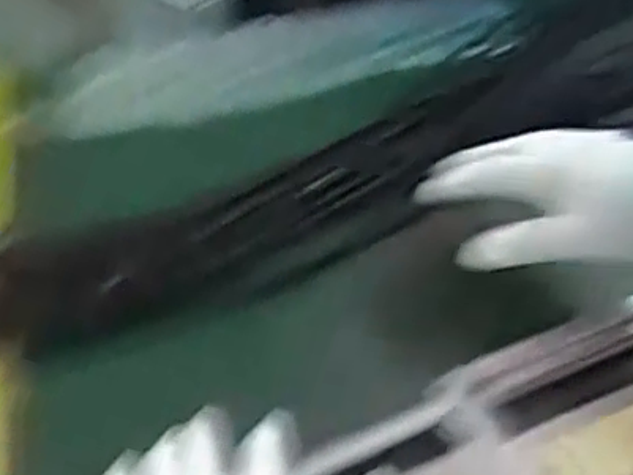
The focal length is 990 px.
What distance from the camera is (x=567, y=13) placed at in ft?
2.366

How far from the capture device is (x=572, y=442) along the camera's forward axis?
20.36 inches

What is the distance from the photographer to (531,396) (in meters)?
0.525

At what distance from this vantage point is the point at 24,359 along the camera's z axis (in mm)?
547

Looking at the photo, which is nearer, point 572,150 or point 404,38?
point 572,150

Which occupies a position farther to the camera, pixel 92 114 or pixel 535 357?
pixel 92 114

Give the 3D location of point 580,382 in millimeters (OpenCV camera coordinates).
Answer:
(141, 78, 533)

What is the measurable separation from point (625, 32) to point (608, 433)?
0.322m

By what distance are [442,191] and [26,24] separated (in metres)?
1.332

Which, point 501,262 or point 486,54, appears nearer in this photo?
point 501,262

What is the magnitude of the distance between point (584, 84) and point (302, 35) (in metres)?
0.212

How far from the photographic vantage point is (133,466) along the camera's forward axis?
0.492 m

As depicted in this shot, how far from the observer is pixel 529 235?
1.712ft

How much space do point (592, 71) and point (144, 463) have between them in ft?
1.421

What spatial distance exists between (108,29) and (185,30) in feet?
0.445

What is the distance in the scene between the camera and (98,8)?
1.722 meters

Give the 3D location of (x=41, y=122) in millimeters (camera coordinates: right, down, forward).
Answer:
(-180, -75, 650)

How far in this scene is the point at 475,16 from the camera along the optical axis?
2.403 feet

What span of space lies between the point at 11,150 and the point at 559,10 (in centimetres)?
39.4

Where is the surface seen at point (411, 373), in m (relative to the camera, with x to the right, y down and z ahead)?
(0.053, 0.077, 0.559)

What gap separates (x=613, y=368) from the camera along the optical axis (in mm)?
539
